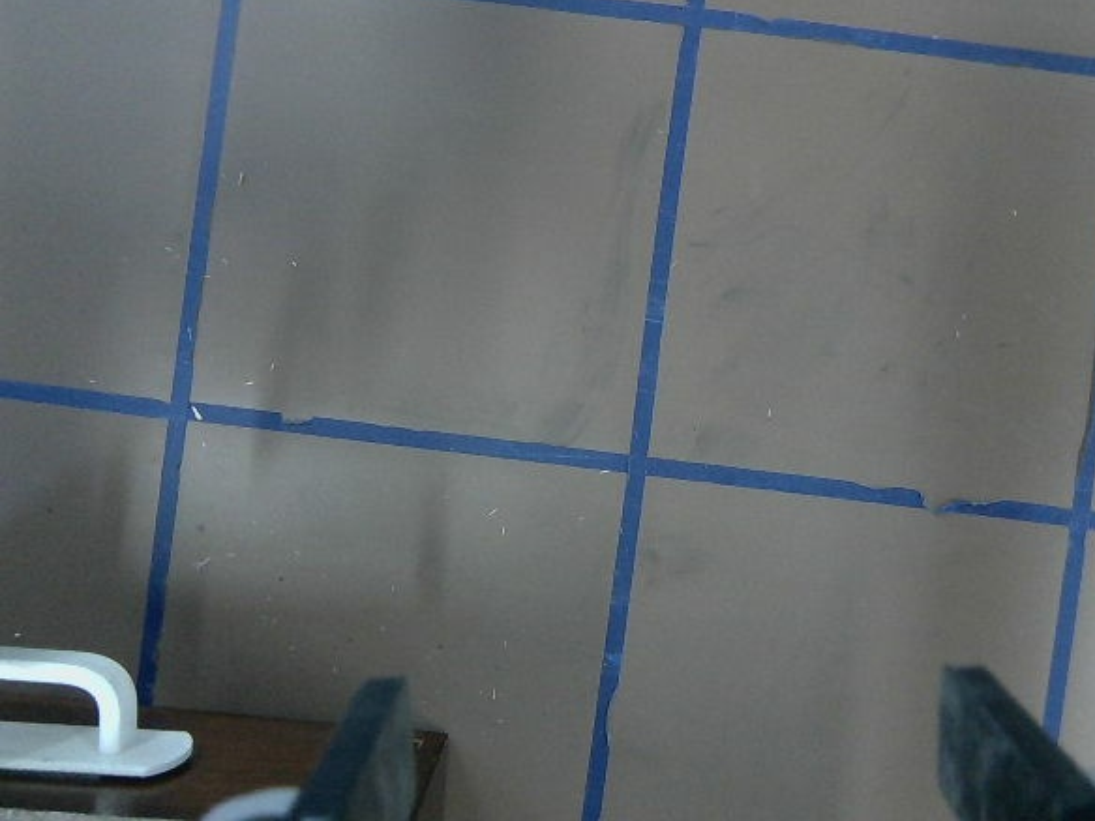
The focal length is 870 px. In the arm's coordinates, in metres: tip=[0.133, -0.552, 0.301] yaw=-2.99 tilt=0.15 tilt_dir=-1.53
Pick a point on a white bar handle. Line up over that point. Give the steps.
White bar handle: at (94, 671)
Spot straight below the gripper: (623, 511)
Error right in the image: about -0.207 m
Error up in the image: about -0.042 m
Image right, in the arm's axes = (cos(yaw), sin(yaw)) = (cos(-2.99), sin(-2.99)) = (-0.989, -0.151)
Image up, in the arm's axes = (-sin(yaw), cos(yaw)) = (0.151, -0.989)
Move = error right * image right + error up * image up = -0.207 * (-0.989, -0.151) + (-0.042) * (0.151, -0.989) = (0.198, 0.073) m
Goal = tip + move = (0.133, -0.552) + (0.198, 0.073) = (0.331, -0.479) m
Length of the move = sqrt(0.198^2 + 0.073^2) = 0.211 m
Lined up before moving (within 0.02 m)? 0.211 >= 0.02, so no
